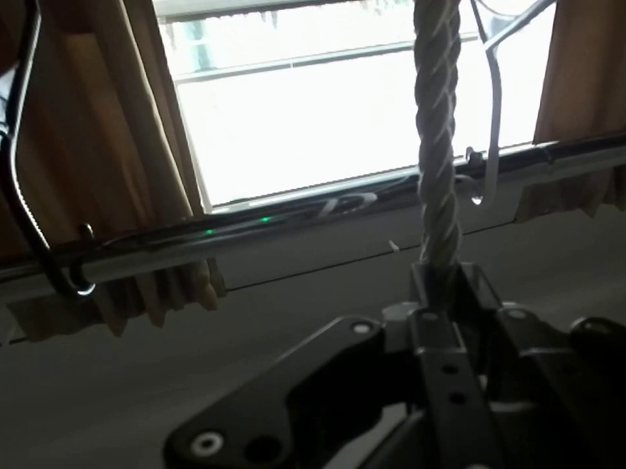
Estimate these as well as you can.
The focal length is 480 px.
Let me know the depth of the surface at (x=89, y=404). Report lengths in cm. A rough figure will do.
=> 134 cm.
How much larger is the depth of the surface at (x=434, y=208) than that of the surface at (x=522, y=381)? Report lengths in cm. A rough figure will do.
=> 4 cm.
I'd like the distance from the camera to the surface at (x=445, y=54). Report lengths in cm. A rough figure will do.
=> 12 cm.
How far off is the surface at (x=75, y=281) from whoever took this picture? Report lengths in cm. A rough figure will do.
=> 26 cm.
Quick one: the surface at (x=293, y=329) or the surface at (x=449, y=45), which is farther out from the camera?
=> The surface at (x=293, y=329).
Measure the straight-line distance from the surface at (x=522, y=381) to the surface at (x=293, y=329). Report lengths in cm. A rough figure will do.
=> 133 cm.
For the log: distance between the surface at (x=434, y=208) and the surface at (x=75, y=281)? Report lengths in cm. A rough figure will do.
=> 20 cm.
